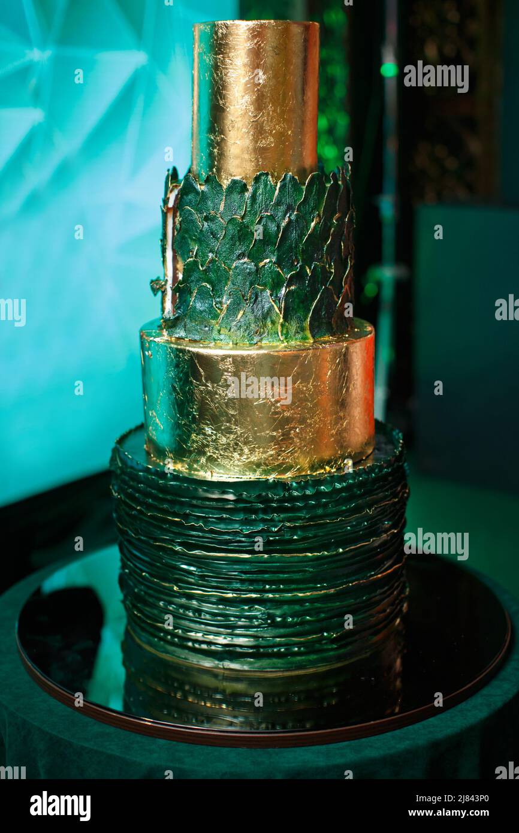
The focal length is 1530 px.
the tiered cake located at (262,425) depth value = 5.1 ft.
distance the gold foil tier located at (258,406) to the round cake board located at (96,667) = 1.1 ft.
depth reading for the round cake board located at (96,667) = 5.3 ft.
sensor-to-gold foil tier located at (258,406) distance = 5.1 ft.
